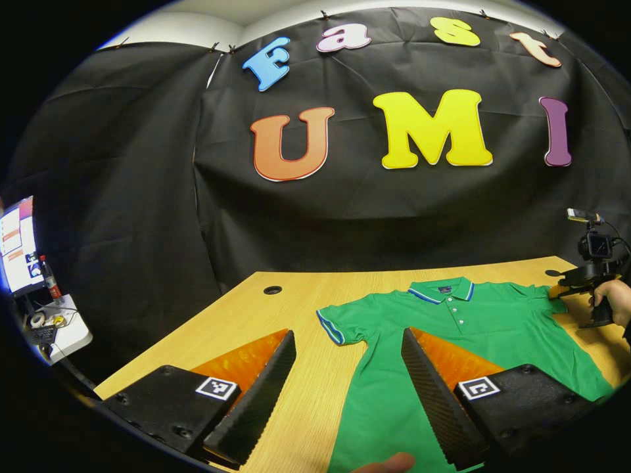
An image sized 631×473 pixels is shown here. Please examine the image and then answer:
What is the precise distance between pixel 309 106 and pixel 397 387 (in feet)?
2.563

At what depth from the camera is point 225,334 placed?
0.340 metres

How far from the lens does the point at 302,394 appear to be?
0.201 meters

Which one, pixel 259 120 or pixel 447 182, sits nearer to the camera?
pixel 447 182

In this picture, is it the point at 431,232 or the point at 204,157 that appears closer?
the point at 431,232

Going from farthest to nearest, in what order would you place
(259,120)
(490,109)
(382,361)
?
(259,120)
(490,109)
(382,361)

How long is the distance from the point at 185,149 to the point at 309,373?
32.91 inches

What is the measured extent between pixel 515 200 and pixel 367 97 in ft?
1.836

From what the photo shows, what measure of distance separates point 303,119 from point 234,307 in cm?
61.5

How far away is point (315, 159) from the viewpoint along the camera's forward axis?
1.845ft

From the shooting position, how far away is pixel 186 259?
0.646 metres

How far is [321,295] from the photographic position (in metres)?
0.462

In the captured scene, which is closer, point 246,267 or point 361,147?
point 361,147

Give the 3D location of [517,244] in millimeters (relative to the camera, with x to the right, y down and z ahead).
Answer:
(605, 27, 418)

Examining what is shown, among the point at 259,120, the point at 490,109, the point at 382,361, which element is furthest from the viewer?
the point at 259,120

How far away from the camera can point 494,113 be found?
0.337 metres

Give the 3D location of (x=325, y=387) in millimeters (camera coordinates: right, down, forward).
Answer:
(2, 224, 209)

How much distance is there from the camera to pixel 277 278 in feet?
1.909

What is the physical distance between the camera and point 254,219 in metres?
0.679

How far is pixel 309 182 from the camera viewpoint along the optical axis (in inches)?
22.70

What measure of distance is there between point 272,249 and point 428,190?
1.690ft

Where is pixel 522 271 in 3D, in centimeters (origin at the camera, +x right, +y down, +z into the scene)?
(54.7, 10.9, 35.0)

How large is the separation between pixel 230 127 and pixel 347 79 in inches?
17.07
